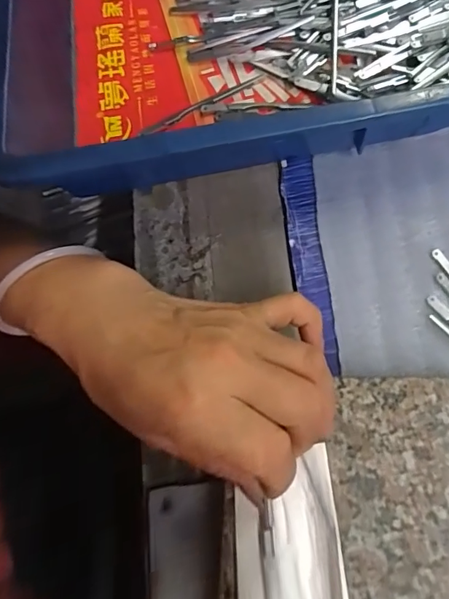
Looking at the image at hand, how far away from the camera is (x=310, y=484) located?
0.25 metres

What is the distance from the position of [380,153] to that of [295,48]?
10.9 cm

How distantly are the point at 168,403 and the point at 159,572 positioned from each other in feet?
0.39

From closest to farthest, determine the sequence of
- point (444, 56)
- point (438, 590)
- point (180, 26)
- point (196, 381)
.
1. point (196, 381)
2. point (438, 590)
3. point (444, 56)
4. point (180, 26)

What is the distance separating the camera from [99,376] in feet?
0.78

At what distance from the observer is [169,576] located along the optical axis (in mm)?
287

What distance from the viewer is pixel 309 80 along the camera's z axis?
0.968 feet

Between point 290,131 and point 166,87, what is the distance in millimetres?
143

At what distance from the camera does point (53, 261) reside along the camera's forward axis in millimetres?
284

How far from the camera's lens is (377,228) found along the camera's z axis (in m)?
0.29

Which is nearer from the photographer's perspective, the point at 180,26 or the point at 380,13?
the point at 380,13

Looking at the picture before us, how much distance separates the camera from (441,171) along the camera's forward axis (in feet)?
0.94

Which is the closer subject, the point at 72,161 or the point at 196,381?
the point at 196,381

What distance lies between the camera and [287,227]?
30.2 centimetres

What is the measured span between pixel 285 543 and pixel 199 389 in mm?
94

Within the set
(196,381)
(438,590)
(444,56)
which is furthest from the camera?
(444,56)

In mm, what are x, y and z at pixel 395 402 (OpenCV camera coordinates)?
(95, 52, 253)

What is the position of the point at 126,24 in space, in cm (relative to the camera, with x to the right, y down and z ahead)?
(-8.2, -22.4, 33.9)

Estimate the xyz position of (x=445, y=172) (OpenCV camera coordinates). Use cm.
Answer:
(15.8, -9.0, 28.5)

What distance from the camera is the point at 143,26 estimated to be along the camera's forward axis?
0.34 metres

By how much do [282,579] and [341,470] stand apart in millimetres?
50

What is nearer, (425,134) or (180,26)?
(425,134)

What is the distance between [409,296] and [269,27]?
22.8 cm
